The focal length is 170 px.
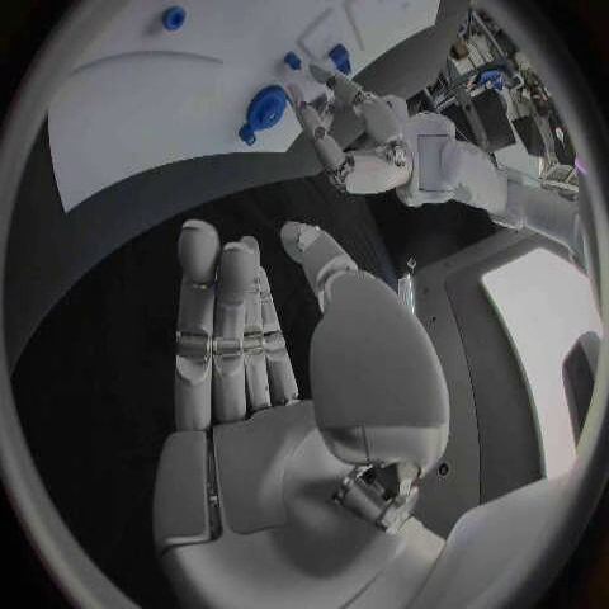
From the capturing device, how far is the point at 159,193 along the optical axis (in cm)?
16.7

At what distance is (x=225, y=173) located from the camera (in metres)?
0.256

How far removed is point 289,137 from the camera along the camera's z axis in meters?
0.290

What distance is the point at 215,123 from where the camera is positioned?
0.144 m

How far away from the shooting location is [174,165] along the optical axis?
15.3 cm

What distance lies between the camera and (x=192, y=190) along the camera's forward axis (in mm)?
224

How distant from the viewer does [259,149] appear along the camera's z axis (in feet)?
0.862

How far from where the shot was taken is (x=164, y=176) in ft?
0.501
